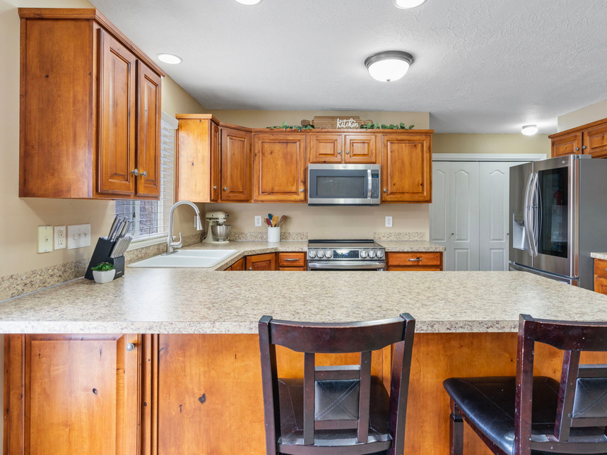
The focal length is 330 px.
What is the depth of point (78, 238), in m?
1.623
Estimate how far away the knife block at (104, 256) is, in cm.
159.1
